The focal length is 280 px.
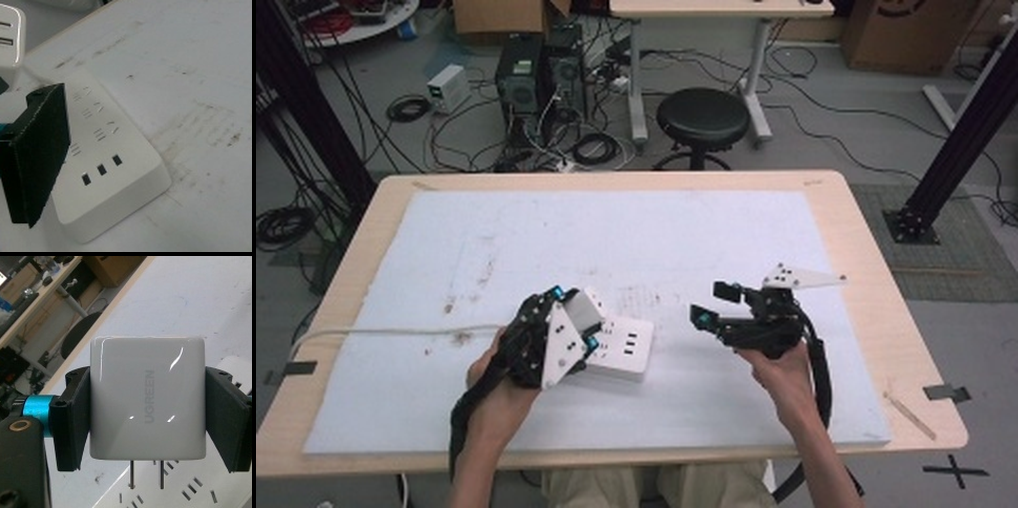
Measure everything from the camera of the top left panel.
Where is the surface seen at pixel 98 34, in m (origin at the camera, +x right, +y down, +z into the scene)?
(-0.052, -0.175, 0.535)

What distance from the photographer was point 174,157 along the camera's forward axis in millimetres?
245

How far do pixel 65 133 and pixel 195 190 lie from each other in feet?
0.448

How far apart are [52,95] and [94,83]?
0.235 m

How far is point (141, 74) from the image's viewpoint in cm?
36.8

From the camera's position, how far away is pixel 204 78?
312mm

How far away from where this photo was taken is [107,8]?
2.091 feet

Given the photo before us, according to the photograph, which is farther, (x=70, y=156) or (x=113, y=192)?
(x=70, y=156)

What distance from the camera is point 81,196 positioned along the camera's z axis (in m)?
0.211

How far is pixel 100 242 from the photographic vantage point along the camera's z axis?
212mm

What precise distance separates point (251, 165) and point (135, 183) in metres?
0.089

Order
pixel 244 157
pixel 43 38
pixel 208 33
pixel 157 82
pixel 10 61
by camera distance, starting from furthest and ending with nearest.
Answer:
pixel 43 38, pixel 208 33, pixel 157 82, pixel 244 157, pixel 10 61

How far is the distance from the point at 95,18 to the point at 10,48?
0.453 meters

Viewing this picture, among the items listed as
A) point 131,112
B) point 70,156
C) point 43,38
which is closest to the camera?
point 70,156

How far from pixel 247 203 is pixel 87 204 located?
0.111m

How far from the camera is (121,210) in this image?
211mm

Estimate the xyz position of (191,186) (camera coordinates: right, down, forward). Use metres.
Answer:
(0.051, 0.047, 0.218)

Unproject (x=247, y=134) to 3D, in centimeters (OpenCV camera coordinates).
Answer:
(10.3, 0.7, 23.3)

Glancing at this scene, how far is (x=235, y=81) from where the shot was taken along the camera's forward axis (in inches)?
11.35

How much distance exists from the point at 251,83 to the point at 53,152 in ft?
0.793

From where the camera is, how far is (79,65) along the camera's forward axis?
0.457 meters

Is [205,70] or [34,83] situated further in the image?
[34,83]
